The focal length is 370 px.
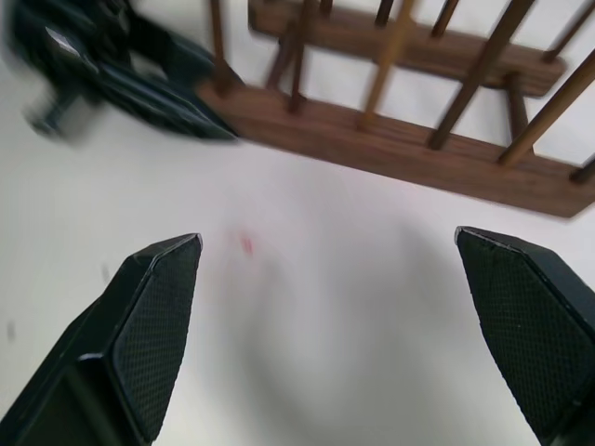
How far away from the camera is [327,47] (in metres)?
0.239

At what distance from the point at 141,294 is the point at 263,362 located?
83mm

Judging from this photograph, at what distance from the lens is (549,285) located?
6.7 centimetres

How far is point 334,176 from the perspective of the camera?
18.9 centimetres

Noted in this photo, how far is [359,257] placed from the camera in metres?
0.163

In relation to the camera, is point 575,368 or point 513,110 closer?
point 575,368

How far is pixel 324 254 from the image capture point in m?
0.163

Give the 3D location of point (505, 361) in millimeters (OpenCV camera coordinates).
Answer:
(46, 30, 79)

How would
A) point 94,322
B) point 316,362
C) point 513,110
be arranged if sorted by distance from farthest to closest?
point 513,110 → point 316,362 → point 94,322

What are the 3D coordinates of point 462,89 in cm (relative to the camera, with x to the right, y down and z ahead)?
(7.0, -5.5, 15.1)

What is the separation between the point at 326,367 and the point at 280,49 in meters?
0.178

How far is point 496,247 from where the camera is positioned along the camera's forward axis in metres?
0.084

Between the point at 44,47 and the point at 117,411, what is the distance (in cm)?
15.4

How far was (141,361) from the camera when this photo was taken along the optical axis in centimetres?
6.5

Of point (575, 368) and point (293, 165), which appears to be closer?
point (575, 368)

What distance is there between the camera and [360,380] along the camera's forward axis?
0.135 metres

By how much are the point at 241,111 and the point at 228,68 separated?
2.1 centimetres

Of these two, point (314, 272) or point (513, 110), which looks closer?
point (314, 272)

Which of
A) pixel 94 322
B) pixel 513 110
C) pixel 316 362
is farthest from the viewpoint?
pixel 513 110

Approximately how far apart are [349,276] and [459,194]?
0.080 metres

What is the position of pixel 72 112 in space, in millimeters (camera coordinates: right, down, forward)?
(-106, -53, 176)

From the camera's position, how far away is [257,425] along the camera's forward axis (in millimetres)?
126

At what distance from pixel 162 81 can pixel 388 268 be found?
5.30 inches
